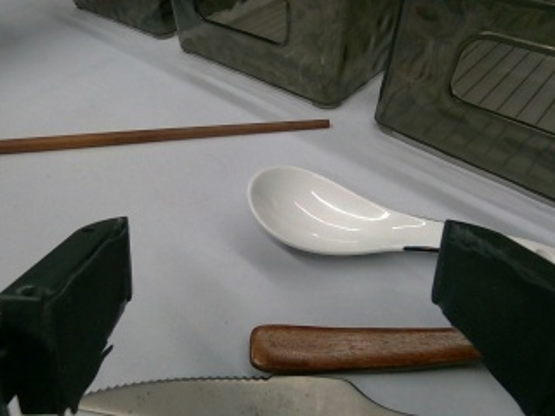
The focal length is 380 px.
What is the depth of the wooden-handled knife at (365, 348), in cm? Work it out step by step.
True size ≈ 1.3 cm
Edge pixels: (365, 328), (365, 368)
Size in pixels = 368 - 328 = 40 px
Distance = focal length · true size / size in pixels = 380 · 1.3 / 40 = 12.3 cm
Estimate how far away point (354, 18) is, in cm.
19.9
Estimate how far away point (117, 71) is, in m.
0.29
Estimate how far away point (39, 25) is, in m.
0.37
